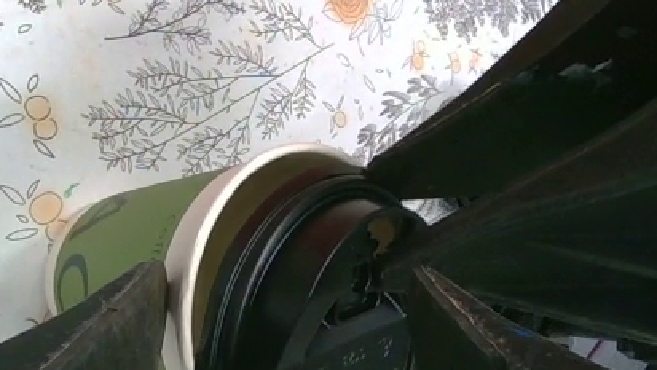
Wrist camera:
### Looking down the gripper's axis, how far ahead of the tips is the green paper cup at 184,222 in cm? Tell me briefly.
Approximately 1.0 cm.

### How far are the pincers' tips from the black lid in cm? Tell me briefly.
Close to 1.8 cm.

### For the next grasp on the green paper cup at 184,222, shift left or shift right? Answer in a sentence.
It's left for the green paper cup at 184,222.

